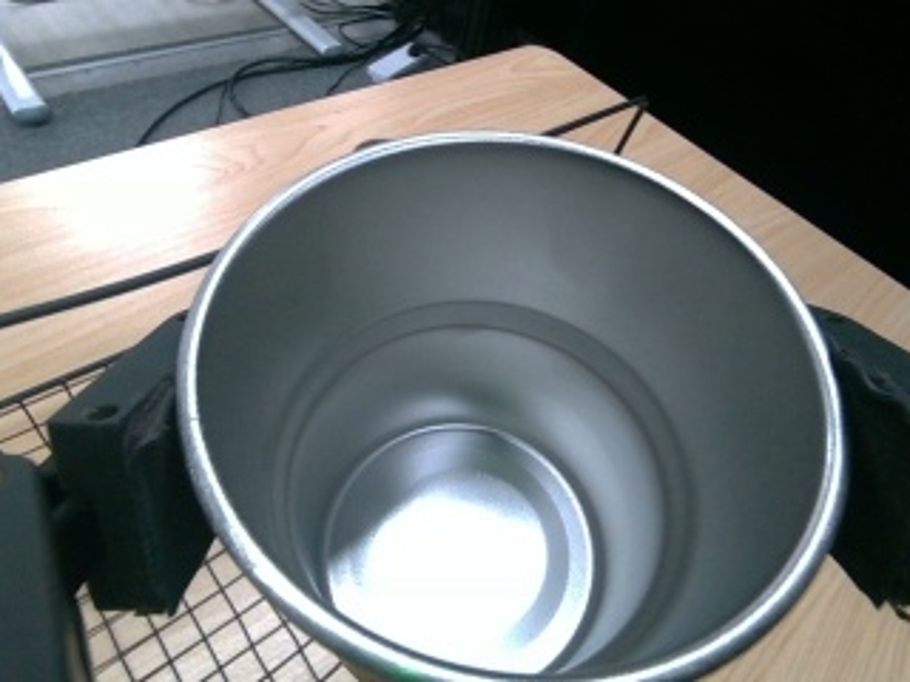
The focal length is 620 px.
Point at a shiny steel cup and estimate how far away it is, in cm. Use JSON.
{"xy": [510, 410], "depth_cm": 12.9}
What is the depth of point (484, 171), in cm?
9.4
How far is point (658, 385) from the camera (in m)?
0.103
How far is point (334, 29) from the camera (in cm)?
186.1
